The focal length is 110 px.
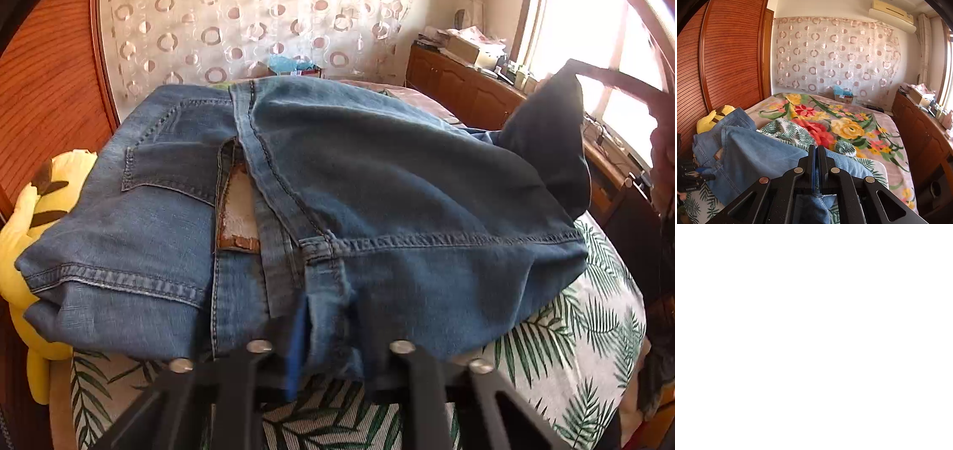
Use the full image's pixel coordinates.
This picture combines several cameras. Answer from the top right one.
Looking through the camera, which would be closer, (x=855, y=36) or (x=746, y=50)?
(x=746, y=50)

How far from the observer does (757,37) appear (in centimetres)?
90.9

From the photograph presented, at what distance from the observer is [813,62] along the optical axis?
1.82 metres

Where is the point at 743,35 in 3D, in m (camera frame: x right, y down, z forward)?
(-0.635, -0.710, 0.723)

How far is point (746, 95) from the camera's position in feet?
3.31

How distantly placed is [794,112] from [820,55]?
1.21m

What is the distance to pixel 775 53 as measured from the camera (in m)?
1.92

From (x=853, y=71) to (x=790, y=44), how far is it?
3.867 ft

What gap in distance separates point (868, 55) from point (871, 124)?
3.908 feet

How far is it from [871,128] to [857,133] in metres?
0.18

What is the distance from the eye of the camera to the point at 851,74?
175.8cm

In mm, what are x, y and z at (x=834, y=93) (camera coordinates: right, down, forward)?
(314, -300, 1831)

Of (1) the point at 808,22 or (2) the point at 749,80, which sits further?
(1) the point at 808,22

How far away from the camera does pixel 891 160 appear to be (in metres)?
0.61

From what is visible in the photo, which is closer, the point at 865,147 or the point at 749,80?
the point at 865,147

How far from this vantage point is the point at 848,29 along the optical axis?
1.43 m

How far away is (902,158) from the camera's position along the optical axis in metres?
0.62
